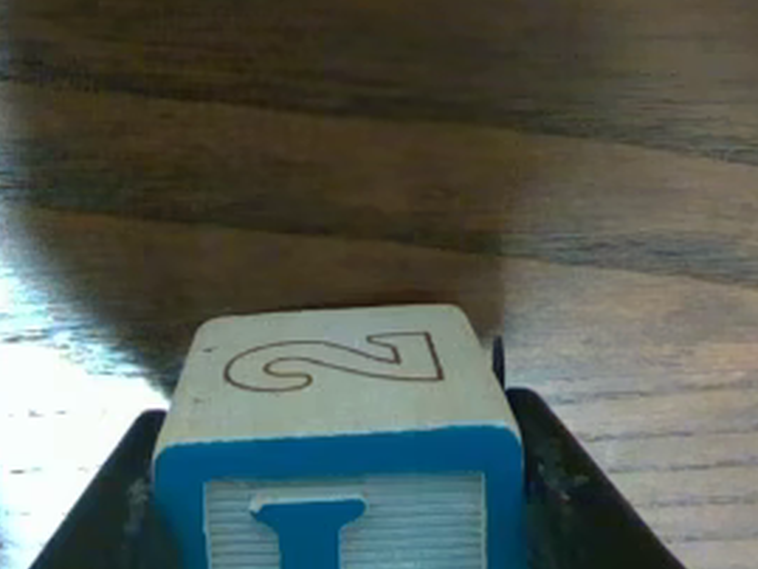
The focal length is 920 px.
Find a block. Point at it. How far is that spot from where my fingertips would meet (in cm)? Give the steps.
Where the fingertips would meet: at (313, 487), depth ≈ 9.5 cm
Block: at (339, 452), depth ≈ 7.7 cm
Forward = object depth − fingertip depth = 7.7 − 9.5 = -1.8 cm
Right of the fingertips ≈ 0.2 cm
Down from the fingertips ≈ -1.0 cm
Total distance = √(forward² + right² + down²) = √((-1.8)² + 0.2² + (-1.0)²) = 2.1 cm
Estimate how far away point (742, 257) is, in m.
0.11
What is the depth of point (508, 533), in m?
0.08
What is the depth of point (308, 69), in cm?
9.4
